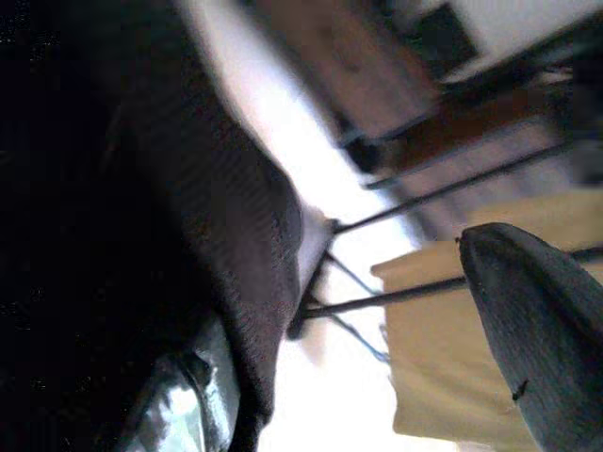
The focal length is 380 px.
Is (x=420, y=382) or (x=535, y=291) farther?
(x=420, y=382)

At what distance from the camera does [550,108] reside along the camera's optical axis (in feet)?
3.138

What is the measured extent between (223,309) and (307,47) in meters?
0.969

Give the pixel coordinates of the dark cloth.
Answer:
[217,234]

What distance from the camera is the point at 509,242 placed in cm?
7.2

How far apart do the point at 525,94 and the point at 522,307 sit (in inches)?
40.05

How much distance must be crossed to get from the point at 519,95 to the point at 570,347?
3.384 ft

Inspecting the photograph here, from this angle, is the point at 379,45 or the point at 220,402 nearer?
the point at 220,402

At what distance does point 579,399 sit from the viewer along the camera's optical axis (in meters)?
0.060

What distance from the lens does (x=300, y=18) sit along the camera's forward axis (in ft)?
2.870

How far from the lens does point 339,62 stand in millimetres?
927

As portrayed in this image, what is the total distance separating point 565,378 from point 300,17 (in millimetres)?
955

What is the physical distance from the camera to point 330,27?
87.2 centimetres

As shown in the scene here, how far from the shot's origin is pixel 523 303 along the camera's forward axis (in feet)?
0.242

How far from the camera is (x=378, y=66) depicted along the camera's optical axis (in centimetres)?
90.4

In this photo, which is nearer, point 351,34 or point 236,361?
point 236,361

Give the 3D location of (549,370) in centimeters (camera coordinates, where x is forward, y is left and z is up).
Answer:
(6.6, -4.4, -2.6)

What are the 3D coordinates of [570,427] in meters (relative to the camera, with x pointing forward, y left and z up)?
(0.061, -0.044, -0.033)
